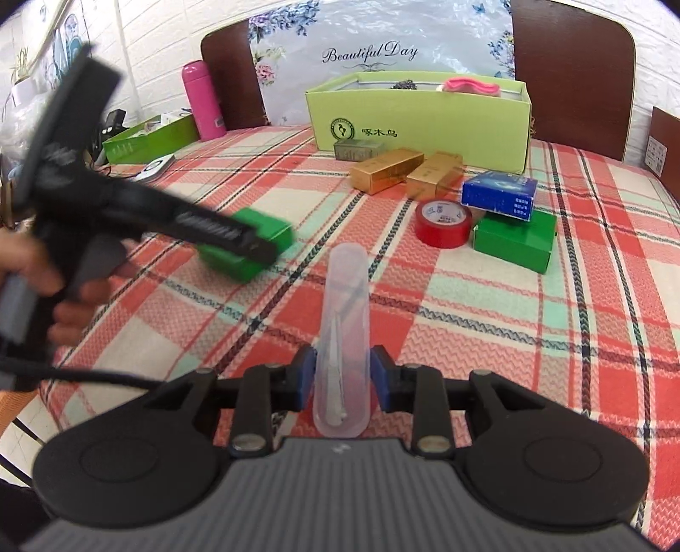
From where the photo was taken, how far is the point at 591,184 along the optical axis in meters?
0.277

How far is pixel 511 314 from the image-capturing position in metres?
0.176

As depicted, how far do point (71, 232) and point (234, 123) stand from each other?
634 mm

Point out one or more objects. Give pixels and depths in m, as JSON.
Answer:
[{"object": "long light-green box", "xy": [421, 120], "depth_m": 0.319}, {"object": "red tape roll", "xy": [443, 222], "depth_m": 0.227}, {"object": "glossy floral sheet", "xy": [374, 63], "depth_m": 0.440}]

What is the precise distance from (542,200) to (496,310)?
0.560ft

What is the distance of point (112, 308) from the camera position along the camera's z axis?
226 mm

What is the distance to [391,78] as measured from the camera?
43.1 centimetres

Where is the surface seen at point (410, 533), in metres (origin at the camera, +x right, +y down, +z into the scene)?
(0.010, 0.038, 0.034)

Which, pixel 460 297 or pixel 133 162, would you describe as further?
pixel 133 162

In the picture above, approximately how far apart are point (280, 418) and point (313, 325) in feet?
0.209

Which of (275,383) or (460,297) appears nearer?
(275,383)

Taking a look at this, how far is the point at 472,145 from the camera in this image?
1.015 feet

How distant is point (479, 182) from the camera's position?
217 millimetres

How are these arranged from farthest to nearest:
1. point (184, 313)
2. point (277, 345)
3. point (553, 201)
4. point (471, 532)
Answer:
point (553, 201) → point (184, 313) → point (277, 345) → point (471, 532)

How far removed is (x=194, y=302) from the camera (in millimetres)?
218

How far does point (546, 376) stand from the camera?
140mm

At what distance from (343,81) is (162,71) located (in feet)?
1.977

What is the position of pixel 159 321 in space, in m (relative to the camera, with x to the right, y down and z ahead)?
(-0.137, 0.034, 0.208)
